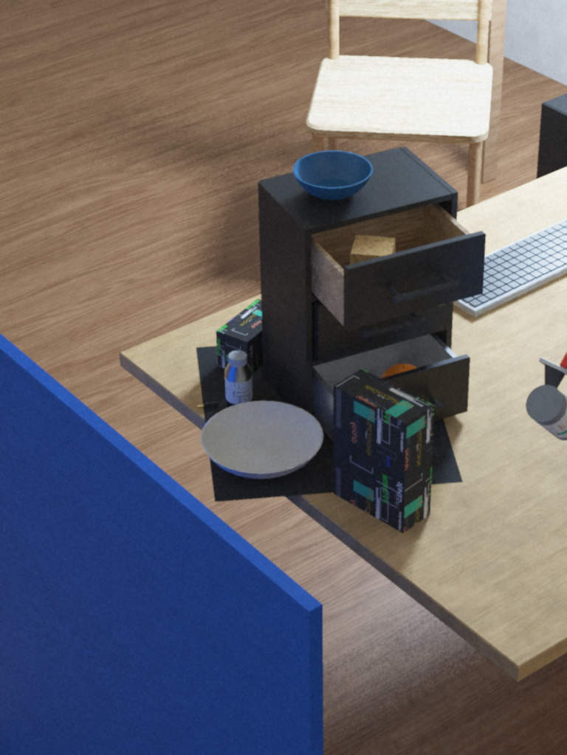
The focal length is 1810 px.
Estimate the distance that separates the bowl near [261, 439] and the bottle near [238, 379]. [m] Answer in a sentence.
=> It's about 0.11 m.
What depth would a depth sensor at the camera report for the bottle near [238, 379] (m)? Answer in a sentence.
=> The bottle near [238, 379] sits about 2.94 m away.
Report the depth value at the spot at [396, 494]. [m] Answer in a sentence.
=> The camera is 2.68 m from the spot at [396, 494].
I want to know how far the spot at [396, 494] is from the box near [382, 450]. [m] Tell me briefly.
=> Around 0.07 m, point to point.
Give the depth of the bowl near [261, 439] relative to the camera. [m] Tell me briefly.
=> Around 2.91 m.
